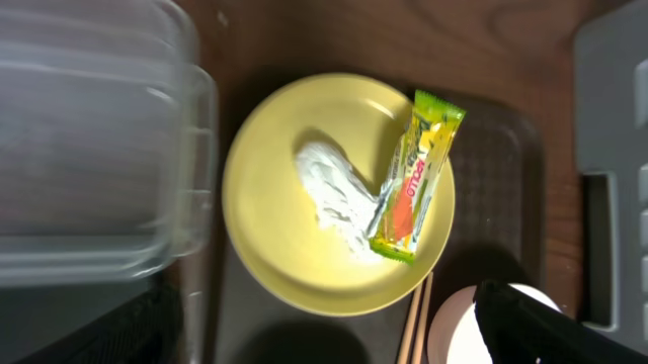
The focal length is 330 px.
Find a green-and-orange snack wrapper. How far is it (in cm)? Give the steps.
Pixel: (423, 145)
Edge pixels: (386, 255), (441, 100)
Apparent size = √((441 - 386)² + (255 - 100)²) = 164 px
Real size ≈ 13.2 cm
Depth = focal length · real size / apparent size = 330 · 13.2 / 164 = 26.6 cm
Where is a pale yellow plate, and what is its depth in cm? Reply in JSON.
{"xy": [340, 109], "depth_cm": 26.8}
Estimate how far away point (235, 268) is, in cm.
24.5
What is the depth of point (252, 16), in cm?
26.4
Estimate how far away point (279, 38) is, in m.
0.269
